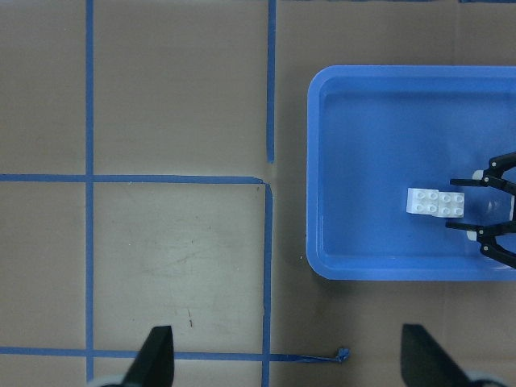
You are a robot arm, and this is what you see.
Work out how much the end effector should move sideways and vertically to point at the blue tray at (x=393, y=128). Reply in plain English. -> Needs 16.0 centimeters right and 10.7 centimeters up to point at the blue tray.
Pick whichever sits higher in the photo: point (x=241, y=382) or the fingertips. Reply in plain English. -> The fingertips are higher in the photo.
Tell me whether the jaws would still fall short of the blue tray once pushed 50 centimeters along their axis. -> nope
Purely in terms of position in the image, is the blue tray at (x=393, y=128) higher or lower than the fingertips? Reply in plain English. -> The blue tray at (x=393, y=128) is higher in the image.
